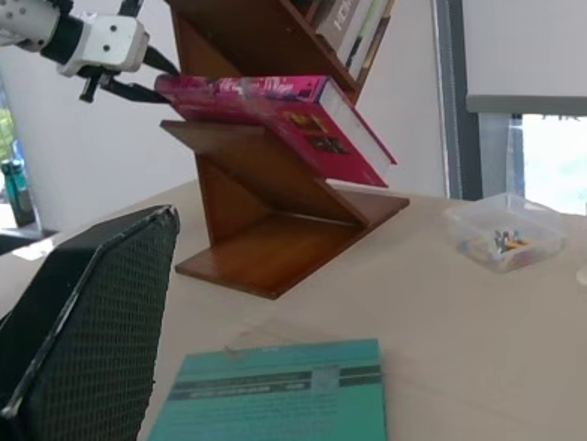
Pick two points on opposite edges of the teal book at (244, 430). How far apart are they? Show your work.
True size ≈ 16.2 cm
Edge pixels: (151, 430), (385, 430)
Size in the image = 385 - 151 = 234 px
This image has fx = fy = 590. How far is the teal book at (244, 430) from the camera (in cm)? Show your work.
Depth = focal length × true size / size in the image = 590 × 16.2 / 234 = 40.8 cm
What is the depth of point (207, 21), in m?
0.657
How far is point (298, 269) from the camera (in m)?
0.650
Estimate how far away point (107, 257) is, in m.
0.075
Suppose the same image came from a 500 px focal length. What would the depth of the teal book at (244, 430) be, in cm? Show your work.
Depth = focal length × true size / size in the image = 500 × 16.2 / 234 = 34.6 cm
